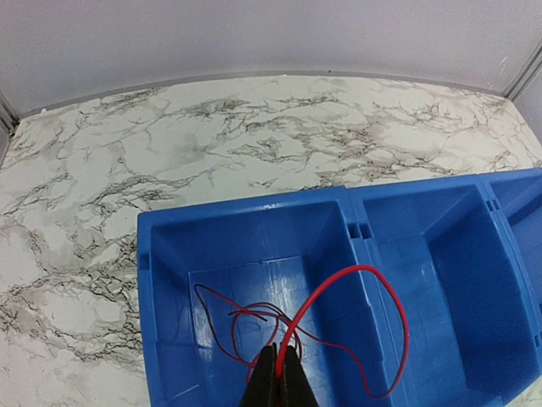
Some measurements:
Between the surface at (44, 161) and the surface at (201, 387), the object deeper in the scene is the surface at (44, 161).
Measured from the camera, the farther of the surface at (263, 288) and the surface at (404, 139) is the surface at (404, 139).
The depth gap between the surface at (194, 154) and the farther surface at (461, 72) is 0.15 m.
Going straight from the surface at (461, 72) to the surface at (130, 393) covers 0.80 m.
